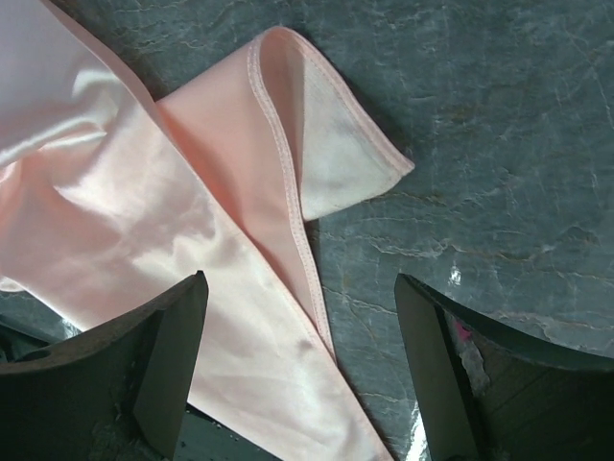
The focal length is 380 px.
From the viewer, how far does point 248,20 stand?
7.71 inches

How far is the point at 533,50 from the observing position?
0.515 ft

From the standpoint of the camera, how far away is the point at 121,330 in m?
0.09

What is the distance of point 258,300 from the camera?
0.848 ft

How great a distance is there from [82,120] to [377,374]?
0.27 meters

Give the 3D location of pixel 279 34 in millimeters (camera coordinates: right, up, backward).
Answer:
(-12, 96, -181)

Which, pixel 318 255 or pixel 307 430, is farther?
pixel 307 430

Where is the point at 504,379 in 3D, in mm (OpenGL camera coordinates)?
(37, -28, -70)

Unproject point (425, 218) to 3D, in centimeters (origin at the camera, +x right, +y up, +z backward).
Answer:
(6.4, 0.7, -19.8)

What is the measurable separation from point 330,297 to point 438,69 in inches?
5.55

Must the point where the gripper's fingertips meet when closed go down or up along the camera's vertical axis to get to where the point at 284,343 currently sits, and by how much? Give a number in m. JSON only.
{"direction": "down", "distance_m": 0.058}

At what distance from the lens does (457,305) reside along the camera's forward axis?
108 millimetres

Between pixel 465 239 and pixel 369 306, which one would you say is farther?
pixel 369 306

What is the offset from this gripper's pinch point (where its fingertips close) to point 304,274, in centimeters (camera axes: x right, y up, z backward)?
(0.1, -0.6, -8.7)

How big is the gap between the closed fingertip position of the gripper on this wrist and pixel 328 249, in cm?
7.9

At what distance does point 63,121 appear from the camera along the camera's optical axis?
0.872 feet

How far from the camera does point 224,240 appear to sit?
0.822 ft

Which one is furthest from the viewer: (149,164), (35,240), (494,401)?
(35,240)

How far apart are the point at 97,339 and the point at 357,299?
0.17m

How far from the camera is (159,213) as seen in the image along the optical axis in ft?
0.87

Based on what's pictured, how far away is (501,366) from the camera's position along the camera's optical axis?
0.232ft

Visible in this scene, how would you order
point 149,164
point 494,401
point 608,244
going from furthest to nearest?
1. point 149,164
2. point 608,244
3. point 494,401

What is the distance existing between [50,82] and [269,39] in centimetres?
18.1

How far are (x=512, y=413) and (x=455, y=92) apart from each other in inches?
5.81

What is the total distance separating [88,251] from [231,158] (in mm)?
144

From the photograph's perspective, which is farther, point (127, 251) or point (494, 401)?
point (127, 251)

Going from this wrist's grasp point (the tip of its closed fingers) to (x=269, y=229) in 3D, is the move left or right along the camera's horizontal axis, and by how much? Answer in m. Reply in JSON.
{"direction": "left", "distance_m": 0.021}
